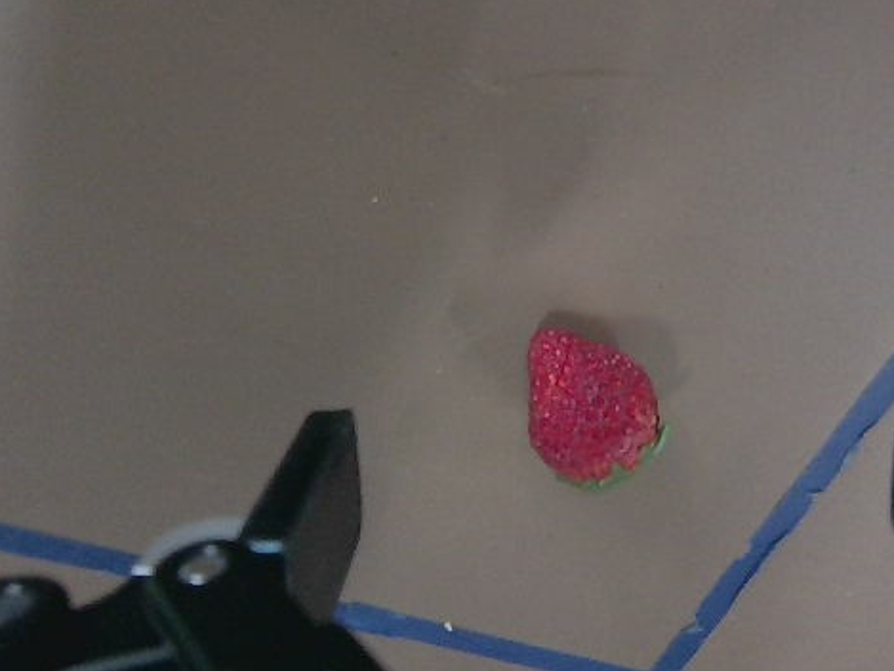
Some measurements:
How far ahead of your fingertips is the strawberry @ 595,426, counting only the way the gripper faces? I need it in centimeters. 3.5 cm in the pointing direction.
